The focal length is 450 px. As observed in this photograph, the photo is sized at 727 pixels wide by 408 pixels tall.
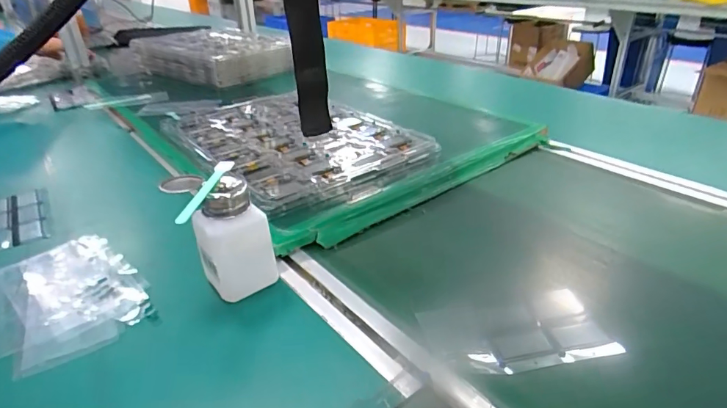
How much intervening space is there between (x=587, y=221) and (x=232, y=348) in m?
0.387

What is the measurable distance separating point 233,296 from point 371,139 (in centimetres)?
32.8

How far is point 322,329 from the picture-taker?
14.29 inches

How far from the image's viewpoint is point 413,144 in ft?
2.037

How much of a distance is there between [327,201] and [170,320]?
8.17 inches

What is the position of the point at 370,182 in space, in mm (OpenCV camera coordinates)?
(8, -26, 548)

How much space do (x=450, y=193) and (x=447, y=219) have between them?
0.063 m

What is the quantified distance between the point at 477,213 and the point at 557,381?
0.209 metres

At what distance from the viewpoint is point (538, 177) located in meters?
0.594

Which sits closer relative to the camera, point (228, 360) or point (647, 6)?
point (228, 360)

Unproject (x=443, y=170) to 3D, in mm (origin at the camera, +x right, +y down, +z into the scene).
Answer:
(101, -42, 577)

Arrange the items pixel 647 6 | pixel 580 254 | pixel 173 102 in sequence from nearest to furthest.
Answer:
pixel 580 254, pixel 173 102, pixel 647 6

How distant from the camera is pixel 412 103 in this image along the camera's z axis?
848 mm

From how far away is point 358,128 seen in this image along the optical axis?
0.682m

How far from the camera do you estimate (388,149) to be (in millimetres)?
610

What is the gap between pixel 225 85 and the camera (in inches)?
37.81

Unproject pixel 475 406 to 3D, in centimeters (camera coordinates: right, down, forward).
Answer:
(7.4, 13.3, 29.8)

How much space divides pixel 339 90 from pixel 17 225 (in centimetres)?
58.0

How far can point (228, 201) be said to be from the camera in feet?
1.193

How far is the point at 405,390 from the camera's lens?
311 mm

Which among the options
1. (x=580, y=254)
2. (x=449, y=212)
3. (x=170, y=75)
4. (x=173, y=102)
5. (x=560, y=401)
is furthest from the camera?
(x=170, y=75)

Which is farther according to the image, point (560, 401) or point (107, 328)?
point (107, 328)
